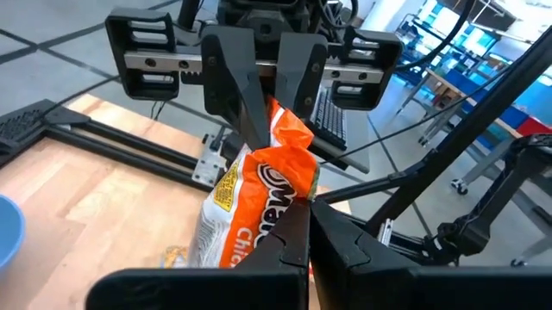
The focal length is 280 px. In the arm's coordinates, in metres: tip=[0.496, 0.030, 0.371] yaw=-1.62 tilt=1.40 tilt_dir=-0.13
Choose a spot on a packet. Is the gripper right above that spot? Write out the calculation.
Packet: pixel (258, 198)
Going straight down, the gripper lands at: (304, 206)
Offset right in the image ≈ -0.017 m
Offset up in the image ≈ 0.002 m
Image right, in the arm's axes = (cos(yaw), sin(yaw)) = (cos(-1.62), sin(-1.62)) = (-0.049, -0.999)
Image up, in the arm's axes = (-sin(yaw), cos(yaw)) = (0.999, -0.049)
Move = offset right * image right + offset up * image up = -0.017 * (-0.049, -0.999) + 0.002 * (0.999, -0.049) = (0.003, 0.017) m
Goal = tip + move = (0.496, 0.030) + (0.003, 0.017) = (0.499, 0.047) m
Distance to move = sqrt(0.003^2 + 0.017^2) = 0.017 m
Lined up (within 0.02 m)? 0.017 < 0.02, so yes
